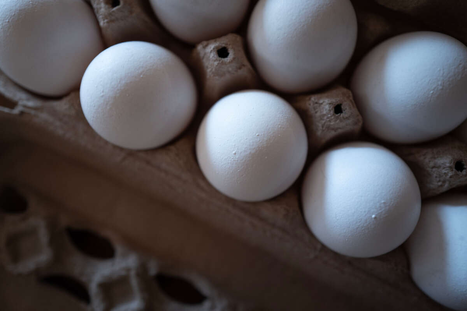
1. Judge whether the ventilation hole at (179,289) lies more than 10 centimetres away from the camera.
yes
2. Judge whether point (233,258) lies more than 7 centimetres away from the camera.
yes
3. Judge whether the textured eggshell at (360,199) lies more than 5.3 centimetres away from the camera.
yes
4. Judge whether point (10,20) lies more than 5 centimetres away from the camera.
yes
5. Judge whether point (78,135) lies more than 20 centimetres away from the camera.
no
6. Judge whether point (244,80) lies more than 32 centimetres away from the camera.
no
